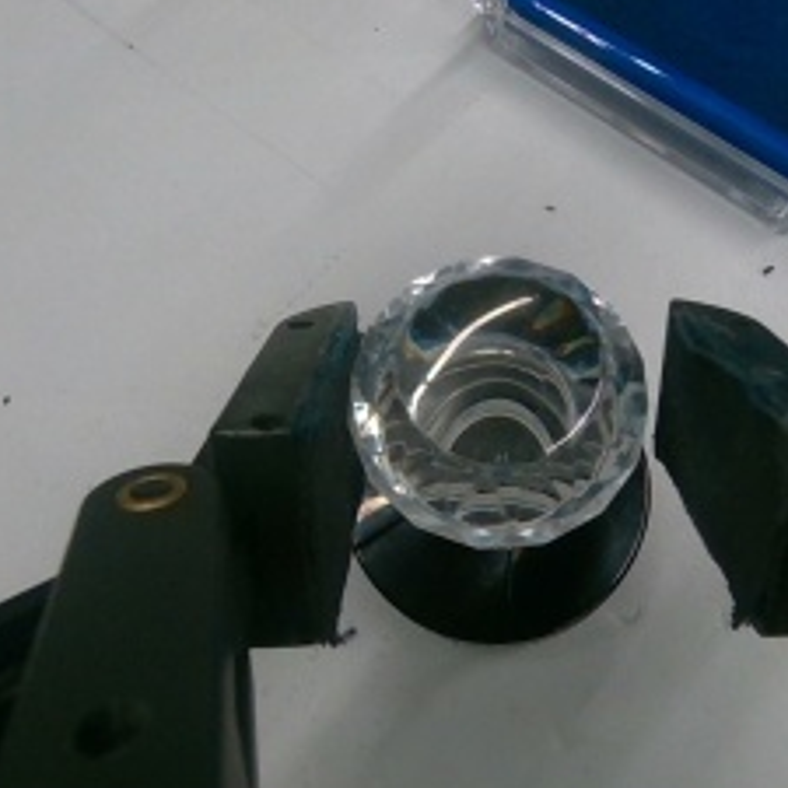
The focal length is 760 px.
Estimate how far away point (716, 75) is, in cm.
16.3
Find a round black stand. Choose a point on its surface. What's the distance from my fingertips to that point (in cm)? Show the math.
Where the fingertips would meet: at (507, 381), depth ≈ 10.8 cm
Round black stand: at (485, 597), depth ≈ 14.0 cm
Forward = object depth - fingertip depth = 14.0 - 10.8 = 3.2 cm
Right of the fingertips ≈ -0.3 cm
Down from the fingertips ≈ 3.8 cm
Straight-line distance = √(forward² + right² + down²) = √(3.2² + (-0.3)² + 3.8²) = 5.0 cm
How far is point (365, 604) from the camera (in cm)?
14.6
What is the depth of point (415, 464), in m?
0.09
